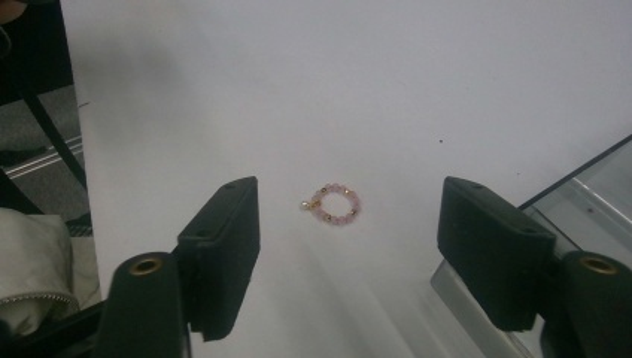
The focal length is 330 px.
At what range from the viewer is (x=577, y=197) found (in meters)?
0.184

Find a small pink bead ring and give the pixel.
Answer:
(336, 205)

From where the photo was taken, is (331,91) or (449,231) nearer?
(449,231)

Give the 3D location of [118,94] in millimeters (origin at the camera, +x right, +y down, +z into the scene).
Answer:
(-158, -67, 259)

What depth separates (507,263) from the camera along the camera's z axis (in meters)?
0.069

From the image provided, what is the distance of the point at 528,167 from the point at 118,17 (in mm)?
387

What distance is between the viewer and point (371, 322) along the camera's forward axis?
15.5cm

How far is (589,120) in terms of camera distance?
0.711 feet

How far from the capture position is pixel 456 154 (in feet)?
0.680

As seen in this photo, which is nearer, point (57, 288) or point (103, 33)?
point (57, 288)

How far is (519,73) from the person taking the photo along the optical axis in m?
0.246

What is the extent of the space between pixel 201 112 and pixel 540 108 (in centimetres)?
24.3

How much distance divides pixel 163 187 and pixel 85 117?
10.3cm

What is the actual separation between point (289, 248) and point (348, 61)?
0.542 ft

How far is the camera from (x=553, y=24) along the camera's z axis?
276 mm

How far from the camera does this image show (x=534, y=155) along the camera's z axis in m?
0.203

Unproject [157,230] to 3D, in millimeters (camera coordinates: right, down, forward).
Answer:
(-93, 30, 189)

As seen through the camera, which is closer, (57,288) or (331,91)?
(57,288)
